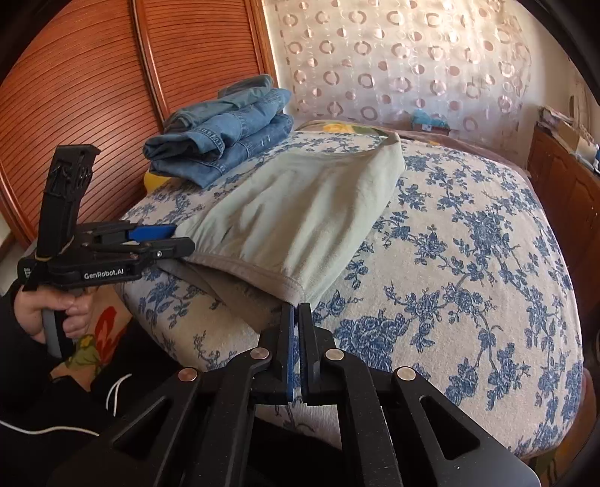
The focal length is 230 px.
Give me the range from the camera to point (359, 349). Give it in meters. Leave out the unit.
0.140
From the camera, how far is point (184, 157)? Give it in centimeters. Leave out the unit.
34.2
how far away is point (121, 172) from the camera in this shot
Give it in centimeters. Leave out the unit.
66.0
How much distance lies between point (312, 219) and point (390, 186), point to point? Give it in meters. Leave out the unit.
0.110
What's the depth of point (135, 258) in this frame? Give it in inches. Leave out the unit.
5.8
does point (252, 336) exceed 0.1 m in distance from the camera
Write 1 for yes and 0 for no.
1
